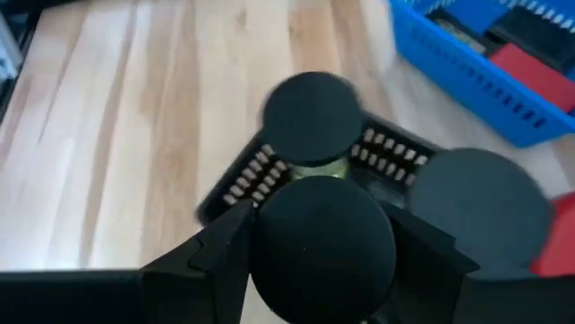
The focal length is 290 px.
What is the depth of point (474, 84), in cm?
19.6
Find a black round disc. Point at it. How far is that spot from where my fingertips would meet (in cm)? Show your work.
Where the fingertips would meet: pixel (316, 213), depth ~ 10.9 cm
Black round disc: pixel (319, 235), depth ~ 8.9 cm
Ahead = object depth - fingertip depth = 8.9 - 10.9 = -2.0 cm
Right of the fingertips ~ -0.1 cm
Down from the fingertips ~ 0.3 cm
Straight-line distance = sqrt(ahead**2 + right**2 + down**2) = sqrt((-2.0)**2 + (-0.1)**2 + 0.3**2) = 2.0 cm
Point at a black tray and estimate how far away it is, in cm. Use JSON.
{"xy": [234, 184], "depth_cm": 18.3}
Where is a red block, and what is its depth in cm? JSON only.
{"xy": [530, 67], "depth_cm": 20.6}
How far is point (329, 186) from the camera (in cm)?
9.1
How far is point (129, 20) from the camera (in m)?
0.345
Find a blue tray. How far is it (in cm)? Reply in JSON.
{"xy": [467, 72], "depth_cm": 19.4}
